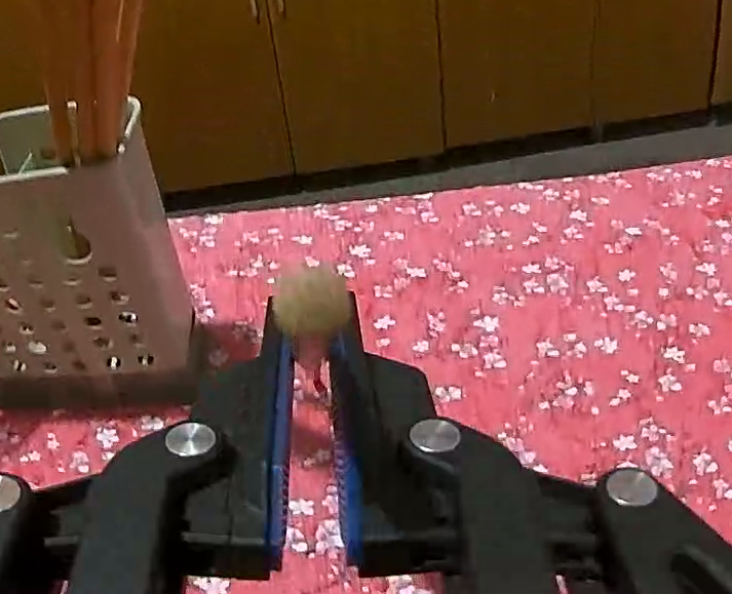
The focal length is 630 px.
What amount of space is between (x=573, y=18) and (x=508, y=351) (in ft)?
4.289

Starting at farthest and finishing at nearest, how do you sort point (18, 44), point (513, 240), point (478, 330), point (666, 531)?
point (18, 44)
point (513, 240)
point (478, 330)
point (666, 531)

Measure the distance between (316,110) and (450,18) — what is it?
0.382 m

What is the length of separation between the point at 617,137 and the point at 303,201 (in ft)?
2.922

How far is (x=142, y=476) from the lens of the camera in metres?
0.075

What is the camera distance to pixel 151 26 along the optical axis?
1244 millimetres

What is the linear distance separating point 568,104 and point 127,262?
4.870 feet

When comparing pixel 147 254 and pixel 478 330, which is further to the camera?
pixel 478 330

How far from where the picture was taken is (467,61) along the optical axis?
1.406 meters

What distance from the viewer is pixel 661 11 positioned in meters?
1.366

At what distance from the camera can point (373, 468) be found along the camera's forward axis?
0.082 meters

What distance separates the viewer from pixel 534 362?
0.318 meters

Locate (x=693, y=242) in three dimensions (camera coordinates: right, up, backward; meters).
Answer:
(0.211, 0.025, -0.370)

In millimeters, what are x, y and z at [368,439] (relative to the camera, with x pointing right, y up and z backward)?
(0, -20, -86)

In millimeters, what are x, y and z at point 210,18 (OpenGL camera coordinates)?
(-337, 599, -1254)

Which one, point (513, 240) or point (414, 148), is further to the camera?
point (414, 148)

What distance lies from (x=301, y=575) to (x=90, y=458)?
0.120m

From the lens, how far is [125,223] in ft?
0.782

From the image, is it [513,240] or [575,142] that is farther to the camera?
[575,142]

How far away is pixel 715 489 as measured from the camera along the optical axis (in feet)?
0.798

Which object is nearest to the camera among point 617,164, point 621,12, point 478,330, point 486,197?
point 478,330

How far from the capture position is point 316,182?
160.3 cm

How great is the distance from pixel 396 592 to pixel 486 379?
11.9cm
